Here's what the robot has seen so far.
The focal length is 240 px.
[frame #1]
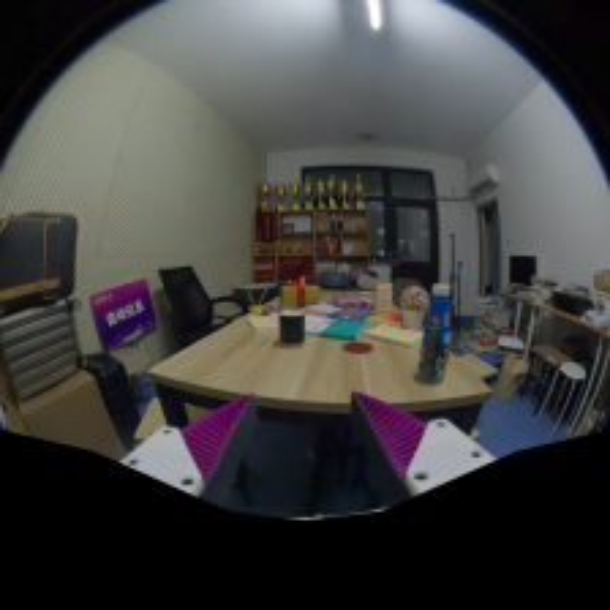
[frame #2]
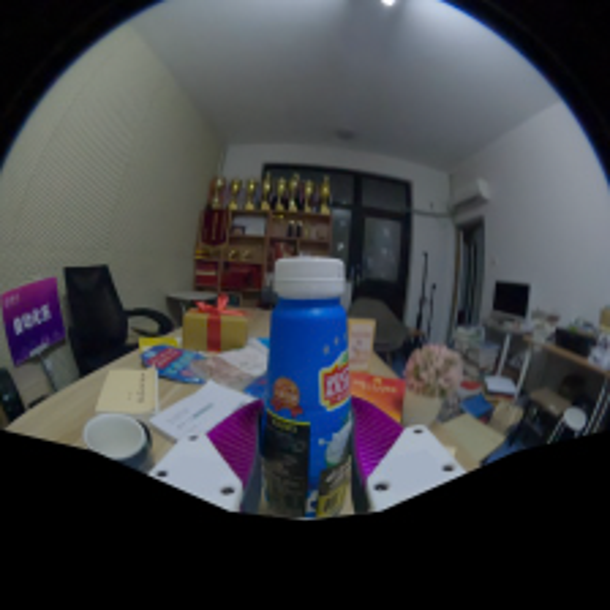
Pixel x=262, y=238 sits 3.13 m from the camera.
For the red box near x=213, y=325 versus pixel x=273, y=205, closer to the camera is the red box near x=213, y=325.
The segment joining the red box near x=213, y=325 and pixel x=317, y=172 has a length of 3.26 m.
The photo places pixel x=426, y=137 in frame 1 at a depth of 2.62 m.
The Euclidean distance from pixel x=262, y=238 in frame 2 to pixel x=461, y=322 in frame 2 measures 3.35 m.
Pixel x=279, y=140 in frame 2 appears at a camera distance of 2.92 m.
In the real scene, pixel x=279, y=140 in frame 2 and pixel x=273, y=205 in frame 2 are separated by 1.10 m, point to point.
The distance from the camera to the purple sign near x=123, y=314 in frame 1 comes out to 1.37 m.
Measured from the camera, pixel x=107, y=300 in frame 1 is 1.21 m away.
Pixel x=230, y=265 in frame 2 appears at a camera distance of 3.15 m.
